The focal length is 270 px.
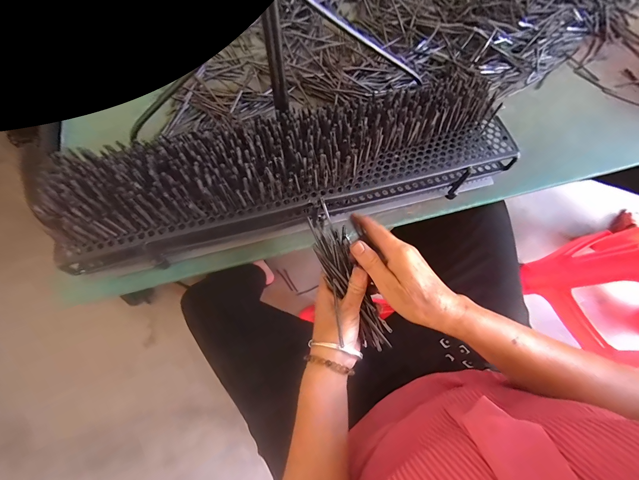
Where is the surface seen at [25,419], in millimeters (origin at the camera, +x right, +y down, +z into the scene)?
(-1140, 696, 1063)

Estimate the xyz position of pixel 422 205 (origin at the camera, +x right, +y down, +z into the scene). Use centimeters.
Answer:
(16.5, -5.5, 43.9)

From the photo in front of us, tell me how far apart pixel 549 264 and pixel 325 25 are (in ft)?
3.380

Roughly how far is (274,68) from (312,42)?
0.990ft

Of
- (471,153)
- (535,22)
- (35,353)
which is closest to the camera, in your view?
(471,153)

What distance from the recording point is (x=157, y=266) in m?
0.371

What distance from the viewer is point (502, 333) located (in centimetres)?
25.7

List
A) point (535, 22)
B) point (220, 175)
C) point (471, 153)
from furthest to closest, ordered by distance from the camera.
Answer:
1. point (535, 22)
2. point (471, 153)
3. point (220, 175)

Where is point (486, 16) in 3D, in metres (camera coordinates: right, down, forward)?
(0.343, -0.460, 0.563)

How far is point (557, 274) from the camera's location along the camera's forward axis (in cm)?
89.9

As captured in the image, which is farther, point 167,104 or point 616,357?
point 616,357

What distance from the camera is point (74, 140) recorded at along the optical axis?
0.469 m

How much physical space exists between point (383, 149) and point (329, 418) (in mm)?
331

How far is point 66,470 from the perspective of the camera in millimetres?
924

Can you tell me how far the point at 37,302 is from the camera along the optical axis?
1480mm

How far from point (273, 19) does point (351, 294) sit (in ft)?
0.985

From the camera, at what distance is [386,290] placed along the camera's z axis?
276 millimetres

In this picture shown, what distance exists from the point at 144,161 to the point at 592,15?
912mm

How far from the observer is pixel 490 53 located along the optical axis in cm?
53.4

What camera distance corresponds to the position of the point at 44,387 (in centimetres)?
120.4

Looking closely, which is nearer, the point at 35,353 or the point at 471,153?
the point at 471,153

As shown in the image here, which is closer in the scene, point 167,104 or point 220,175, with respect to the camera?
point 220,175

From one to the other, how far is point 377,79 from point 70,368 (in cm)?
185.0
